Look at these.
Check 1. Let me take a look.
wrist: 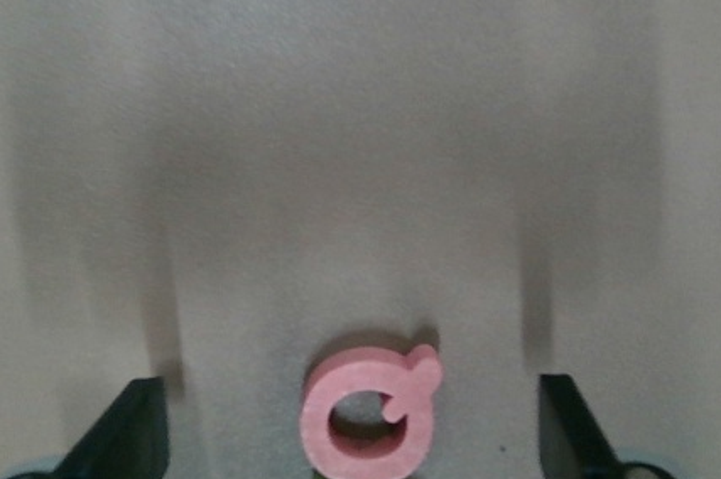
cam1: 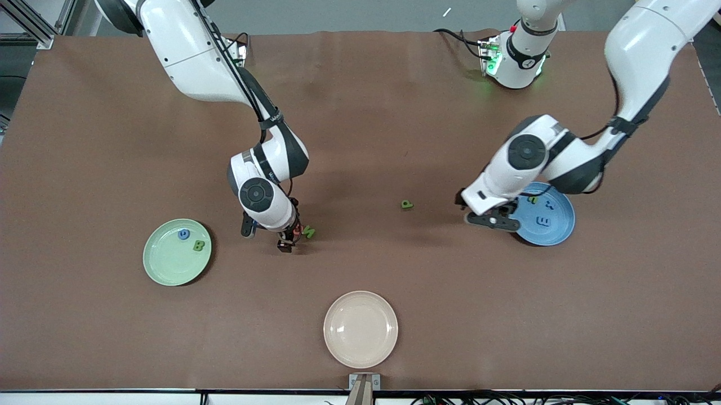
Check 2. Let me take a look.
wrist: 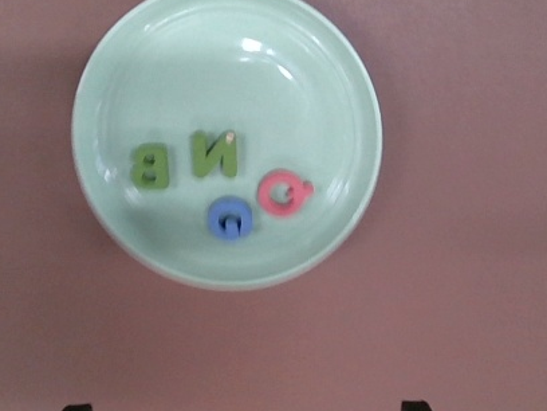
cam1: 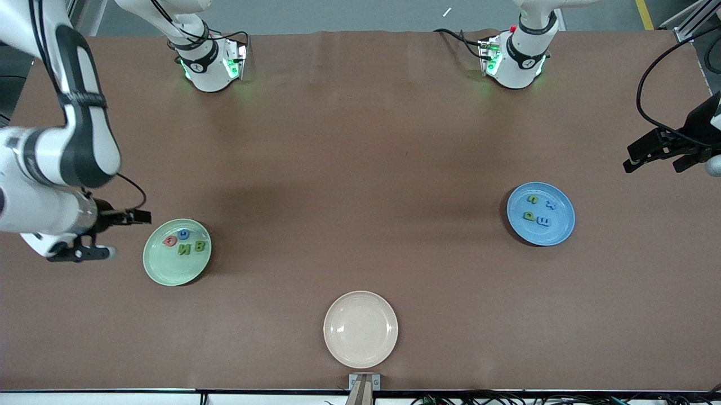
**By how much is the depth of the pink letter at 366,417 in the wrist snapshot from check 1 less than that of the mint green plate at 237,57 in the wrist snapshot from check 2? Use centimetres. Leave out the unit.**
17.5

